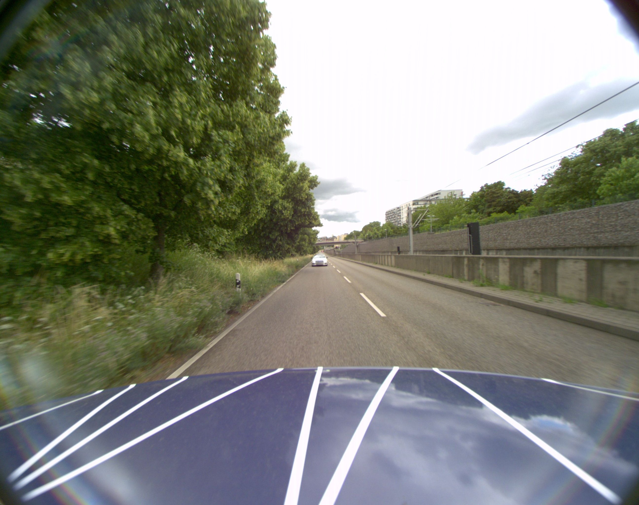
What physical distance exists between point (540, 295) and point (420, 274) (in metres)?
7.14

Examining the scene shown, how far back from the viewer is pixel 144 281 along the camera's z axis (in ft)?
20.7

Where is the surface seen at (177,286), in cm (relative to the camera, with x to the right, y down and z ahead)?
(-389, 85, 609)

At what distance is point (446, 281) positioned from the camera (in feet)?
33.3

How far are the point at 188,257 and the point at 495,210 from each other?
2097 inches

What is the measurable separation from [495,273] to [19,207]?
37.8ft

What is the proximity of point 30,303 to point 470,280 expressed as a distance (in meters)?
11.7

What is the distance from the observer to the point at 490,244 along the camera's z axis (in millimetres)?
20311

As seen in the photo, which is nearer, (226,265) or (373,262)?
(226,265)

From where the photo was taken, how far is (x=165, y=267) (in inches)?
216

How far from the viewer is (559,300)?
5508 mm

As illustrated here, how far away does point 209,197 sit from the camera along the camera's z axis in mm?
4507

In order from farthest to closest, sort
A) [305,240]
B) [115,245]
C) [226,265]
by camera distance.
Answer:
[305,240], [226,265], [115,245]

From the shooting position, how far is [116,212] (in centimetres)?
449

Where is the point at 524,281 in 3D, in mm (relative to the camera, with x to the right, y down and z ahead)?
(5851, 766, 6432)

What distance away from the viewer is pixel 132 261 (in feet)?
17.4

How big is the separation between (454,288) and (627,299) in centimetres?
435

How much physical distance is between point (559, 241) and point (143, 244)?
2161cm

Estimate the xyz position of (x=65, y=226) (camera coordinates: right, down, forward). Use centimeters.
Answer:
(-437, -48, 384)

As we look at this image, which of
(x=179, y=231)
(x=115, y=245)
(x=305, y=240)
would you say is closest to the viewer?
(x=115, y=245)

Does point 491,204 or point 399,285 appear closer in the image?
point 399,285

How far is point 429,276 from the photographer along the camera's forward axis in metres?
12.1

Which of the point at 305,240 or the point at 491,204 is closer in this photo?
the point at 305,240
